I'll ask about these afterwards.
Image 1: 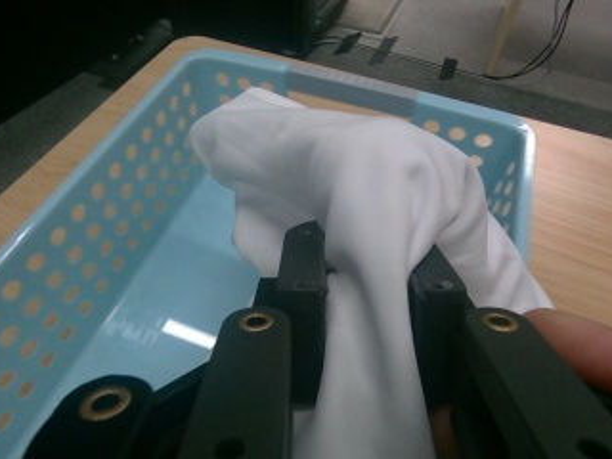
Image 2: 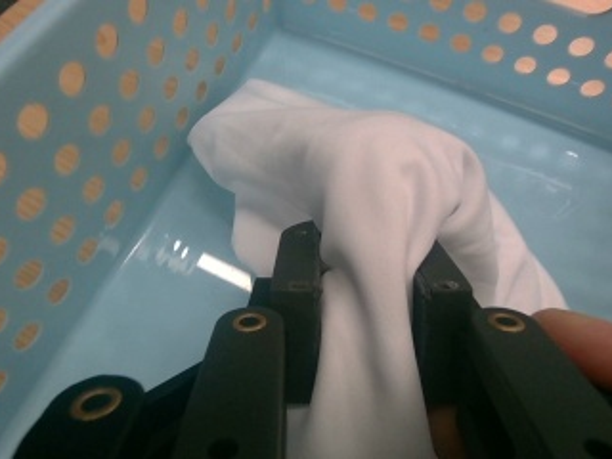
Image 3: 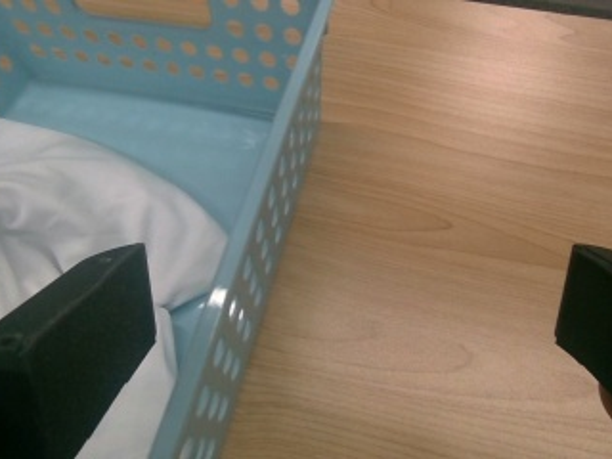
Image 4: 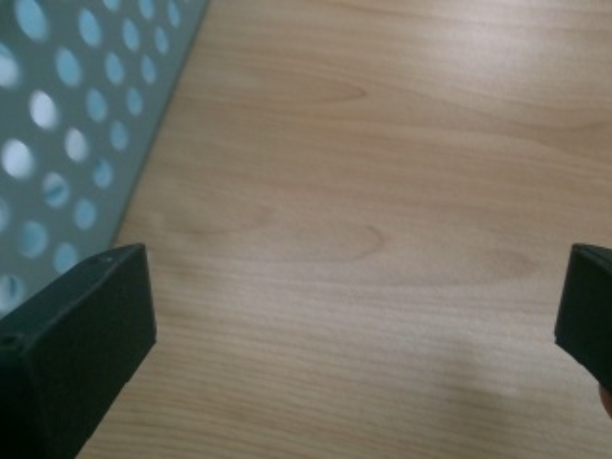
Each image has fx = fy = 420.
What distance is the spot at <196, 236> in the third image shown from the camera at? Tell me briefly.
That's 0.7 feet.
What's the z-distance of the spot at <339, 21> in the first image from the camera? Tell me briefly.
The depth is 5.6 feet.
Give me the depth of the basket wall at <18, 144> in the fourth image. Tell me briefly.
Roughly 0.3 feet from the viewpoint.
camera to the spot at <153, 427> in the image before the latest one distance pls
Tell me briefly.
Roughly 0.6 feet.
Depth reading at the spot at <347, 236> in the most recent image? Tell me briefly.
Maybe 0.5 feet.
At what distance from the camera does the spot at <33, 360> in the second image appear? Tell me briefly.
It's 0.4 feet away.
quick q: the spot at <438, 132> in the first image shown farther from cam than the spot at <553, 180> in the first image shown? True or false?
false
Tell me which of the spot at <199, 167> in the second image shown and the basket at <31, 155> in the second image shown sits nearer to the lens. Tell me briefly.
The basket at <31, 155> in the second image shown is closer.
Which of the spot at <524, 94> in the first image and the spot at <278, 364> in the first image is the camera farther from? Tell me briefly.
It's the spot at <524, 94> in the first image.
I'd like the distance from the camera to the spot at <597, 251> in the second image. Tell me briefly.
Estimated at 0.5 feet.
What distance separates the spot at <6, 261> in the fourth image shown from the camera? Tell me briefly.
0.3 feet.
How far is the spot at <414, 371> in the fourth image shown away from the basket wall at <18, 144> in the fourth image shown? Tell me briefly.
The distance is about 0.4 feet.
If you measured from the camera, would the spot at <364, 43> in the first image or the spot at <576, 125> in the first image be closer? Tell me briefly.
Pretty sure it's the spot at <576, 125> in the first image.
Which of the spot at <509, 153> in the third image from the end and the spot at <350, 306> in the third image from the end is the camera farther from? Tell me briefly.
It's the spot at <509, 153> in the third image from the end.
